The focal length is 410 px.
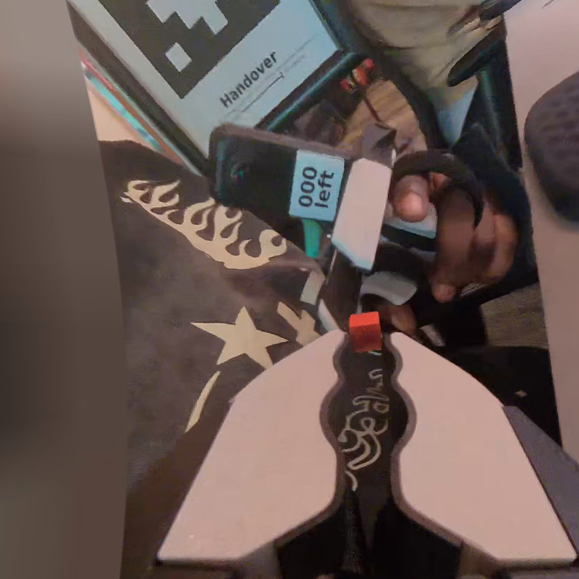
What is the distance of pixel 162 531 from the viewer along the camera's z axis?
0.07 meters

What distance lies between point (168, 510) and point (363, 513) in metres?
0.15

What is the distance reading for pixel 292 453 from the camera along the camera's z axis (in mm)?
79

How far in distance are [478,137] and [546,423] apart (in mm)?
146

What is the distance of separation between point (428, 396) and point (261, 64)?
20.12 inches

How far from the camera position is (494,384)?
223mm

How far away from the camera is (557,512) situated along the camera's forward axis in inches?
2.28

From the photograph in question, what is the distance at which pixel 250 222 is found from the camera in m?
0.36

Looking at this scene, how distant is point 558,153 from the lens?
0.826ft

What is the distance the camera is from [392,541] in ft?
0.55

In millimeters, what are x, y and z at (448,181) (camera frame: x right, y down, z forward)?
(73, -49, 190)

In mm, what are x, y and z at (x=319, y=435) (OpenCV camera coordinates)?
(6, 30, 83)

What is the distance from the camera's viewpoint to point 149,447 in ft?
0.66

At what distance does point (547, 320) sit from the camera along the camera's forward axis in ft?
0.62

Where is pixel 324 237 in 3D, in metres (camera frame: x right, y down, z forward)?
(0.034, -0.044, 0.387)
